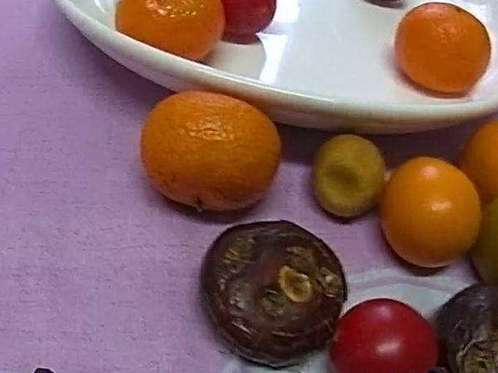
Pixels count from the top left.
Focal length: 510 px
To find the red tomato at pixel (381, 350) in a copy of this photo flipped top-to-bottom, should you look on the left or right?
Right
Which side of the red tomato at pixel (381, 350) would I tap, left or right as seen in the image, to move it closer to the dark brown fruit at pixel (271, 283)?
Right
